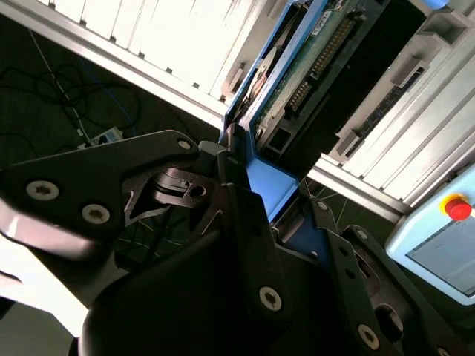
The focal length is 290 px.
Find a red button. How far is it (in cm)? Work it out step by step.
Position in the image: (457, 209)
Endpoints: (450, 201), (466, 217)
Apparent size = sqrt((466 - 450)^2 + (217 - 201)^2) = 23 px
Actual size ≈ 2.9 cm
Depth = focal length * actual size / apparent size = 290 * 2.9 / 23 = 36.6 cm
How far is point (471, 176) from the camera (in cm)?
39.9
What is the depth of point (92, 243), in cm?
6.3
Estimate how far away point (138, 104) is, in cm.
126.8
